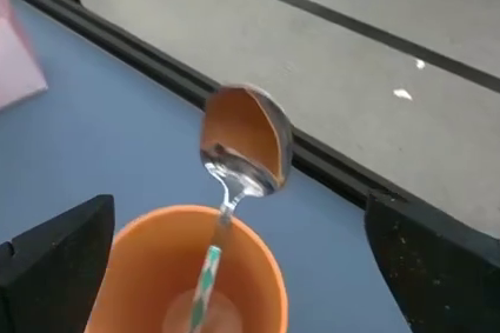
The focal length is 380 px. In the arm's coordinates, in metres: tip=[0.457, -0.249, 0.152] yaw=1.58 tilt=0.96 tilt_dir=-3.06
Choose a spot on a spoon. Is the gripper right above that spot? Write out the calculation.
Spoon: at (245, 140)
Spot straight below the gripper: (241, 272)
Gap right in the picture ≈ 0.003 m
Gap up in the picture ≈ 0.029 m
Picture right, in the arm's axes = (cos(yaw), sin(yaw)) = (cos(1.58), sin(1.58)) = (-0.009, 1.000)
Picture up, in the arm's axes = (-sin(yaw), cos(yaw)) = (-1.000, -0.009)
Move = gap right × picture right + gap up × picture up = 0.003 × (-0.009, 1.000) + 0.029 × (-1.000, -0.009) = (-0.029, 0.003) m
Goal = tip + move = (0.457, -0.249) + (-0.029, 0.003) = (0.428, -0.246) m
Length of the move = √((-0.029)² + 0.003²) = 0.029 m
Lined up (within 0.02 m)? 0.029 ≥ 0.02, so no
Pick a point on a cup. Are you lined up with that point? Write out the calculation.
Cup: at (138, 322)
Spot straight below the gripper: (241, 272)
Gap right in the picture ≈ -0.050 m
Gap up in the picture ≈ -0.016 m
Picture right, in the arm's axes = (cos(yaw), sin(yaw)) = (cos(1.58), sin(1.58)) = (-0.009, 1.000)
Picture up, in the arm's axes = (-sin(yaw), cos(yaw)) = (-1.000, -0.009)
Move = gap right × picture right + gap up × picture up = -0.050 × (-0.009, 1.000) + (-0.016) × (-1.000, -0.009) = (0.016, -0.050) m
Goal = tip + move = (0.457, -0.249) + (0.016, -0.050) = (0.473, -0.299) m
Length of the move = √(0.016² + (-0.050)²) = 0.052 m
Lined up (within 0.02 m)? 0.052 ≥ 0.02, so no
